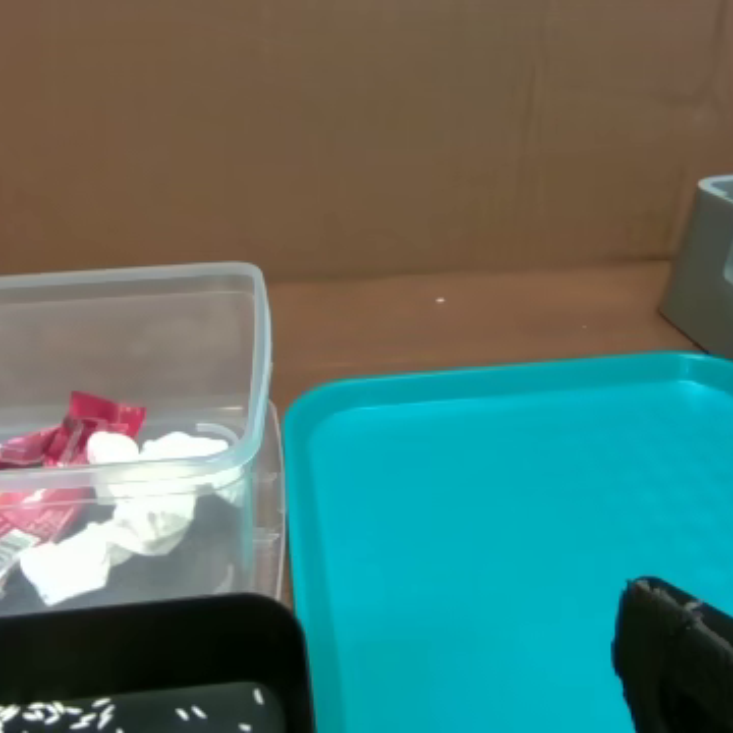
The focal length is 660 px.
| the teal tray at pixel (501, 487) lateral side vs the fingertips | right |
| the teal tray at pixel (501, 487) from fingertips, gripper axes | right: 108 millimetres; down: 143 millimetres; forward: 223 millimetres |
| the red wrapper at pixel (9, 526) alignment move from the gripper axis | left: 131 millimetres; down: 120 millimetres |
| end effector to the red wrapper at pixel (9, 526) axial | 162 millimetres |
